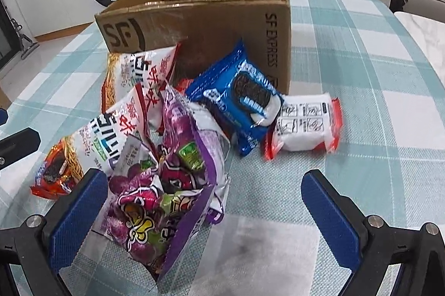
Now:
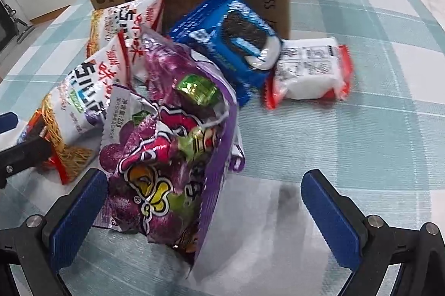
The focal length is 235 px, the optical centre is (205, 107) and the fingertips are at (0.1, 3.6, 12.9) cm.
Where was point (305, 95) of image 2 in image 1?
[299, 147]
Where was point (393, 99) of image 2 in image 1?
[379, 147]
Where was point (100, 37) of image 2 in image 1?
[116, 83]
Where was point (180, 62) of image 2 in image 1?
[187, 126]
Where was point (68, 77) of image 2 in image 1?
[90, 124]
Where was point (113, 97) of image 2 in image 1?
[128, 143]
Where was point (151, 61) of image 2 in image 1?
[166, 115]
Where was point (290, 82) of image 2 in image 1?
[286, 137]
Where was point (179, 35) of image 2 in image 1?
[193, 93]
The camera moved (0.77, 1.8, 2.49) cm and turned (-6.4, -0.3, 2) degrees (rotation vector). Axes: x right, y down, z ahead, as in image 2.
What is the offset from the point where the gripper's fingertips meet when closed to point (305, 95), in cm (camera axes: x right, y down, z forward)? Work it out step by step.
Match in image 1: (299, 147)
Lens distortion: too large to triangulate
Estimated depth: about 14.6 cm
Right of the camera: about 6.6 cm
Down from the camera: about -0.8 cm
From the fingertips = (right, down, depth) - fingertips = (6.6, -0.8, 14.6) - (0.1, 3.6, 12.9) = (6.5, -4.4, 1.7) cm
If I closed now, would that point be between the fingertips? no
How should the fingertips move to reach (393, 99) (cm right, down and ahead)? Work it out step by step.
Match in image 1: (379, 147)
Lens distortion: too large to triangulate
Estimated depth: about 14.1 cm
Right of the camera: about 14.9 cm
Down from the camera: about -0.6 cm
From the fingertips = (right, down, depth) - fingertips = (14.9, -0.6, 14.1) - (0.1, 3.6, 12.9) = (14.8, -4.2, 1.2) cm
If I closed now, would that point be between the fingertips? no
